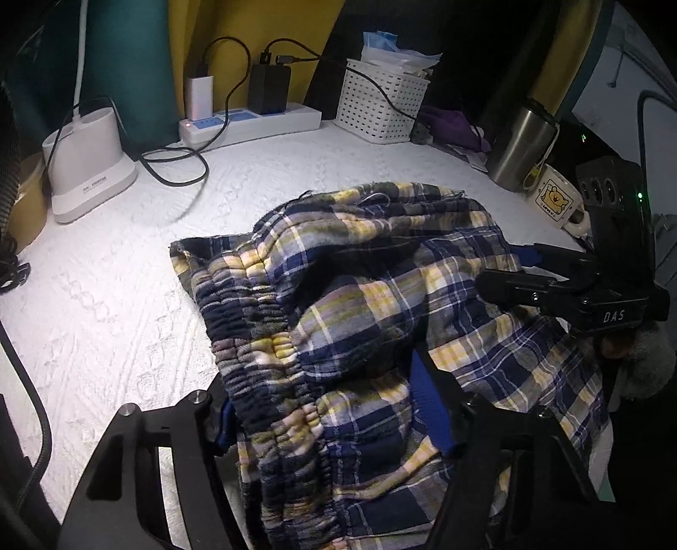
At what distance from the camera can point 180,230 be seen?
6.30 inches

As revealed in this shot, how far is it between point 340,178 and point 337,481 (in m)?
0.245

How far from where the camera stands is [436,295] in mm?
123

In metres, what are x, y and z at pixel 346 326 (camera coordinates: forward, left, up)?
(0.089, -0.004, -0.016)

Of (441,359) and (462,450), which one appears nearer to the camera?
(462,450)

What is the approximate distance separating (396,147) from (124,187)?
1.140 feet

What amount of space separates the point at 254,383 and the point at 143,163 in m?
0.272

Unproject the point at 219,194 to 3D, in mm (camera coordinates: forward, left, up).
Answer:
(193, 98, 71)

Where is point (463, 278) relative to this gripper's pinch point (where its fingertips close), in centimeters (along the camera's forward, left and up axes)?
(0.2, -7.1, 3.5)

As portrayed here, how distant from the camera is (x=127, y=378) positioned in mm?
93

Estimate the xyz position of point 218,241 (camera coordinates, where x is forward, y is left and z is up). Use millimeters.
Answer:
(140, 69, 22)

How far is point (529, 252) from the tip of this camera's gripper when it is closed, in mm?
187

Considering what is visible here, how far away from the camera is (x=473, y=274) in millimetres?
141

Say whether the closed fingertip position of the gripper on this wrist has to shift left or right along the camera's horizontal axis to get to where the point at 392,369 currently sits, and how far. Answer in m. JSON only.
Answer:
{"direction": "right", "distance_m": 0.025}

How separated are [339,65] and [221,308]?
0.369 metres

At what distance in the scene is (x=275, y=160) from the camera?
0.799 feet

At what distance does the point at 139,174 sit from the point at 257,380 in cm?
24.8

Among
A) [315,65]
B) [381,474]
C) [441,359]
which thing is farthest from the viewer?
[315,65]

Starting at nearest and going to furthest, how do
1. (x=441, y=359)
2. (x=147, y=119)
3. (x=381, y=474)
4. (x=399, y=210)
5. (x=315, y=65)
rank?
(x=381, y=474) → (x=441, y=359) → (x=399, y=210) → (x=147, y=119) → (x=315, y=65)

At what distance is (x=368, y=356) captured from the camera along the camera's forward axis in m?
0.093

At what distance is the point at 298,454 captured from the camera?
7.0 cm

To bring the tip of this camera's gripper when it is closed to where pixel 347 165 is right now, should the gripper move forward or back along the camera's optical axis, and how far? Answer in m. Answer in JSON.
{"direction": "forward", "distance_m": 0.137}

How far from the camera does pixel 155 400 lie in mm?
92

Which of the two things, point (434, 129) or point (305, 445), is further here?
point (434, 129)

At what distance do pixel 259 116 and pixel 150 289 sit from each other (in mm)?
246

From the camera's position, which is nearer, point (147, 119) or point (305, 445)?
point (305, 445)

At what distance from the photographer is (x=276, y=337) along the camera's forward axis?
0.293 ft
